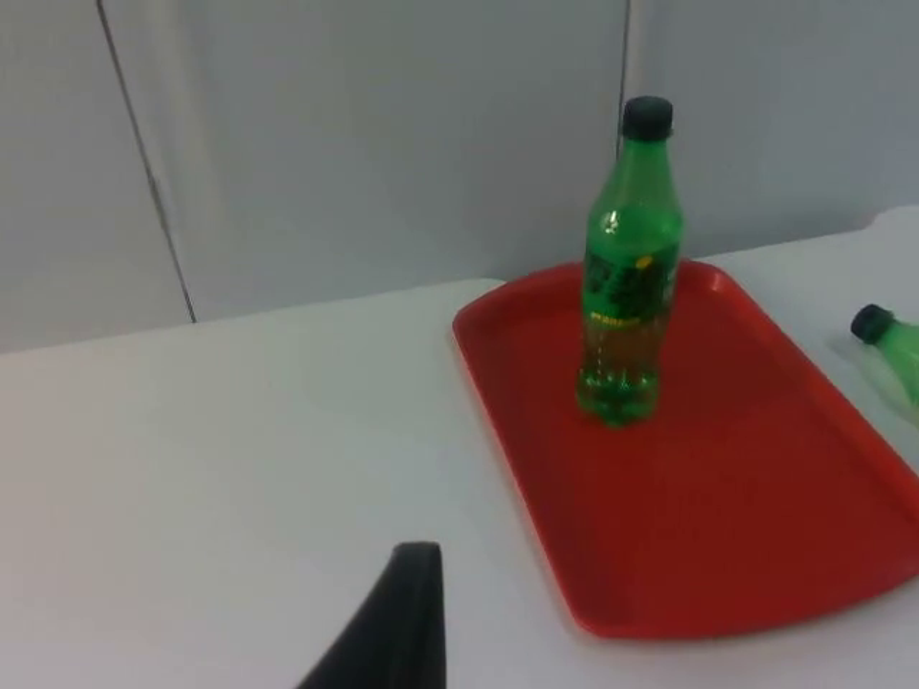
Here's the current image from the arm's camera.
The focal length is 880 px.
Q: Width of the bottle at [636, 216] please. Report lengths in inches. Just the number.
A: 2.3
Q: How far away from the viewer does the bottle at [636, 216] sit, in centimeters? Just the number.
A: 54.6
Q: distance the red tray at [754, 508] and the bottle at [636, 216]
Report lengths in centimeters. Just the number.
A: 21.2
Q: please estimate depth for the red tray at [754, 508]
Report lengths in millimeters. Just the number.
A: 590
